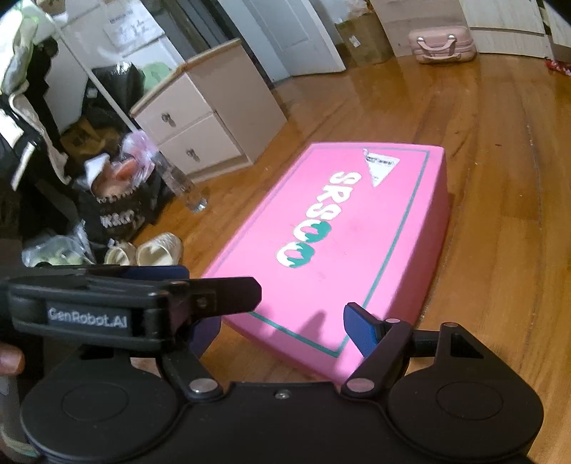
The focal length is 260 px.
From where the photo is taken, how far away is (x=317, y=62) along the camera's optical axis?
1232 millimetres

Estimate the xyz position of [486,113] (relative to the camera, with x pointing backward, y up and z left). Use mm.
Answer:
(-437, 331, -500)

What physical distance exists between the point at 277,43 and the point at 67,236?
5.379 feet

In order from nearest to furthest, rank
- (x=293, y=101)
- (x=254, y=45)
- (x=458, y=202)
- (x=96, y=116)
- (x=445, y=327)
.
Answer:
(x=445, y=327)
(x=458, y=202)
(x=96, y=116)
(x=293, y=101)
(x=254, y=45)

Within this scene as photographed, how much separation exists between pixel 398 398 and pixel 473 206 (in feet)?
1.31

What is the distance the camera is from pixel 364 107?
2.408 ft

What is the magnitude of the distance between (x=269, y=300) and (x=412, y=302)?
142 millimetres

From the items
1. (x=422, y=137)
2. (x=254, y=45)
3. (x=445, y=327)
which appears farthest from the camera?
(x=254, y=45)

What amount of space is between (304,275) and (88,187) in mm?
885

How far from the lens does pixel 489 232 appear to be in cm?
28.9

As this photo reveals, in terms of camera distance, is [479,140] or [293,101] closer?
[479,140]

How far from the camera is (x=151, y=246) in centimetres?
62.6

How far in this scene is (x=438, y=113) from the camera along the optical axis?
52.5 cm

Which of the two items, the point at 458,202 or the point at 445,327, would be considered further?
the point at 458,202

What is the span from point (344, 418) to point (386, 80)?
1113 millimetres

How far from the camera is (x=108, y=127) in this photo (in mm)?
852

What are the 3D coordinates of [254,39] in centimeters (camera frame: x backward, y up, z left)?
(-148.9, 152.8, 18.4)

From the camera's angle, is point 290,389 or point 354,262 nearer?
point 290,389

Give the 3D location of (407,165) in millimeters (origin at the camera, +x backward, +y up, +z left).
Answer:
(-273, 98, -147)

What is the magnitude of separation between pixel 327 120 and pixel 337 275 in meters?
0.73

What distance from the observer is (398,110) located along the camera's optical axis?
625 mm

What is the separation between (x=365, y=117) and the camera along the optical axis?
0.68 meters

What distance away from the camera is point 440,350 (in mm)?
68
